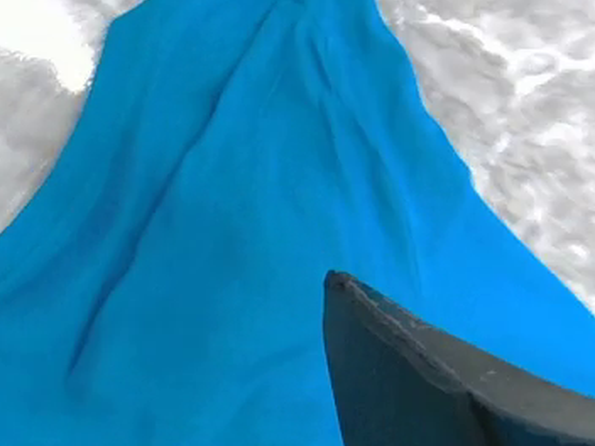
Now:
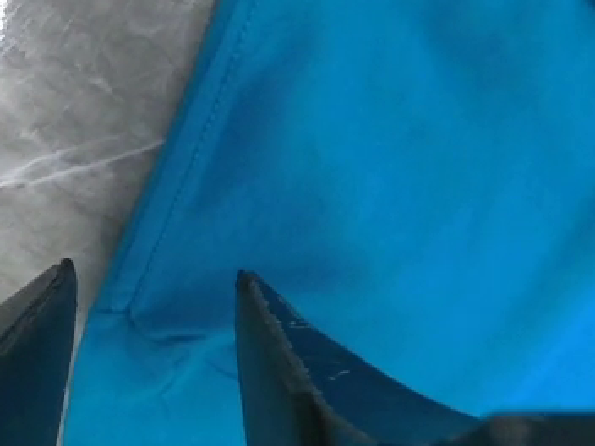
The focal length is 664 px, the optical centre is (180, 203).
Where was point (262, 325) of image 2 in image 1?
on the gripper
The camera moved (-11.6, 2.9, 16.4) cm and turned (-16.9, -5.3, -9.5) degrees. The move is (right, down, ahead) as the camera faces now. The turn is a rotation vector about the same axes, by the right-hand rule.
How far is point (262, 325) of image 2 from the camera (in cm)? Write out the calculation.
Same point in image 1: it moves with the camera, so can't triangulate
Depth by eye: about 10.7 cm
